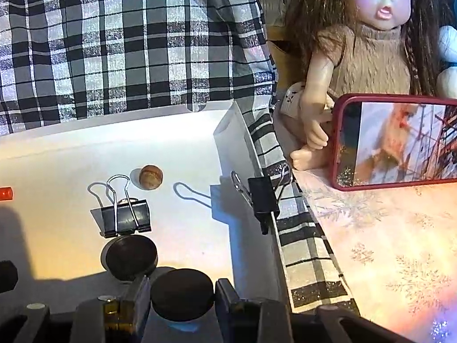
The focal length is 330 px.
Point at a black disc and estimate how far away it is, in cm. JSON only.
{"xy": [132, 255], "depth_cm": 21.0}
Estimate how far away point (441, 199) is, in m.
0.22
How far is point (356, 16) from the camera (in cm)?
22.3
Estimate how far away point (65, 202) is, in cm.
26.7
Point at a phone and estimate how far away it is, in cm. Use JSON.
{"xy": [387, 139], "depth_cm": 22.1}
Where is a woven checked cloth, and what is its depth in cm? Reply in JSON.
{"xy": [64, 22], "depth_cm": 28.7}
